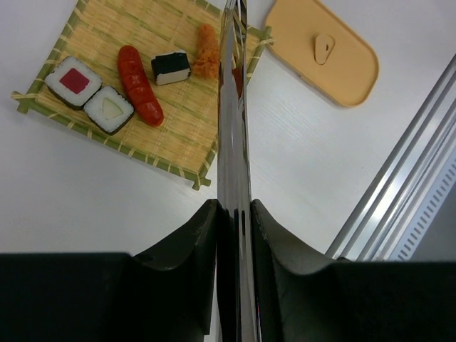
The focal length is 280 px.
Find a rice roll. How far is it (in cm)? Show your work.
Pixel: (108, 108)
Edge pixels: (94, 95), (123, 125)
Apparent size = sqrt((123 - 94)**2 + (125 - 95)**2) = 42 px
Real size ~ 4.2 cm
Distance = focal length * real size / apparent size = 280 * 4.2 / 42 = 28.0 cm
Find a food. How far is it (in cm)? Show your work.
Pixel: (135, 82)
Edge pixels: (122, 47), (154, 126)
Apparent size = sqrt((154 - 122)**2 + (126 - 47)**2) = 85 px
Real size ~ 9.2 cm
Distance = focal length * real size / apparent size = 280 * 9.2 / 85 = 30.3 cm
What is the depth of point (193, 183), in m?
0.354
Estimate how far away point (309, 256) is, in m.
0.077
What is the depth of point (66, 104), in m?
0.293
